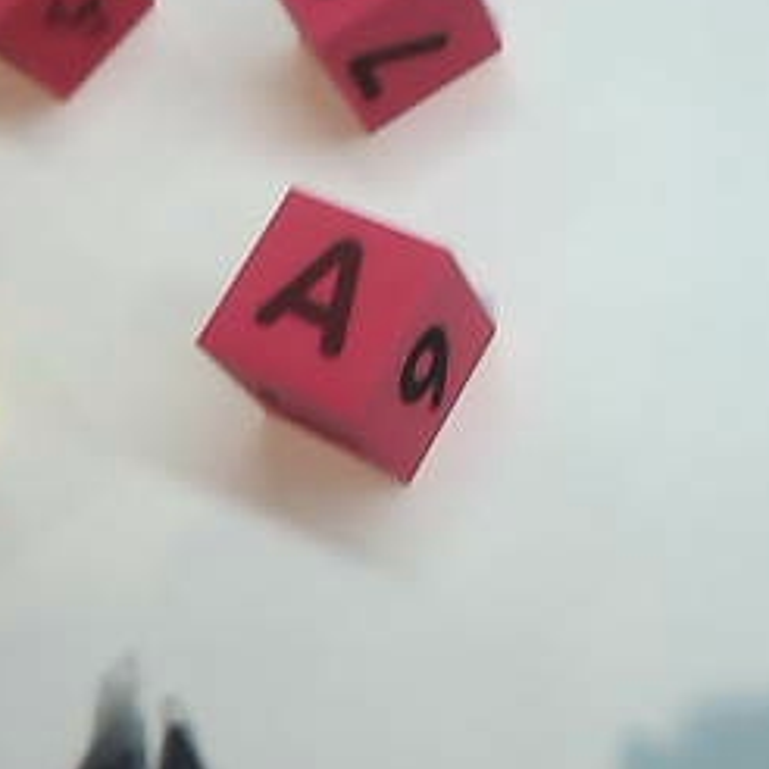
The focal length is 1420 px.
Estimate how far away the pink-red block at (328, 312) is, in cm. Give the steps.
Physical size ≈ 6.7 cm
Edge pixels: (243, 264), (461, 388)
Size in pixels = √((461 - 243)² + (388 - 264)²) = 251 px
Depth = focal length · physical size / size in pixels = 1420 · 6.7 / 251 = 37.9 cm
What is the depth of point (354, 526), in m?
0.378
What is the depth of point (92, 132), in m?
0.481
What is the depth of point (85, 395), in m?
0.429
